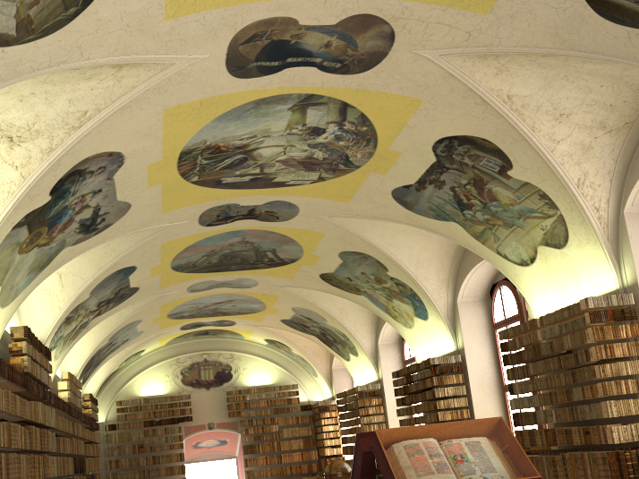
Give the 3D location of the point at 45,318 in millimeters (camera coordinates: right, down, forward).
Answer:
(-6738, 1928, 19099)

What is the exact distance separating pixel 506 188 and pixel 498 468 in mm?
8871

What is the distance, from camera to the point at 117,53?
33.0ft

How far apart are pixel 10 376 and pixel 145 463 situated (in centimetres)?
2293

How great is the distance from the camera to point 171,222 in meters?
18.2

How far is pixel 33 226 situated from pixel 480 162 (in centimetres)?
793

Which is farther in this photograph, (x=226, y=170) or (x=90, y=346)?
(x=90, y=346)

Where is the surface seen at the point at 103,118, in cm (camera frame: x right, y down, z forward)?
(-314, -175, 1150)

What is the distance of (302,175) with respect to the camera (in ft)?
55.0

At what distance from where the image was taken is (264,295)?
2819 centimetres

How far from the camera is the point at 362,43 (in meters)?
11.7

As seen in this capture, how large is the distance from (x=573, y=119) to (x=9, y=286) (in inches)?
397

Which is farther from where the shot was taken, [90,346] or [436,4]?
[90,346]

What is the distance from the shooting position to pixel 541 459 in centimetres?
1534

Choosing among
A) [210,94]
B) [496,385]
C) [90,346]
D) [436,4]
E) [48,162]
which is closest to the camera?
[436,4]

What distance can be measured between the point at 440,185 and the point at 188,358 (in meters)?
23.7

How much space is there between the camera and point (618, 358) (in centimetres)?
1390

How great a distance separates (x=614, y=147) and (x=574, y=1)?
4104 mm

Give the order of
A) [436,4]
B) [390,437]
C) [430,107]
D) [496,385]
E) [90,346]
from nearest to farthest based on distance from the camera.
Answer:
[390,437]
[436,4]
[430,107]
[496,385]
[90,346]

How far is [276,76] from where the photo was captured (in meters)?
12.4

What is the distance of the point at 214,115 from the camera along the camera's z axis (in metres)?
13.2

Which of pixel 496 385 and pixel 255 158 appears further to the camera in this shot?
pixel 496 385

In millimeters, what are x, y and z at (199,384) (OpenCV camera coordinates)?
(-5681, 6842, 36913)
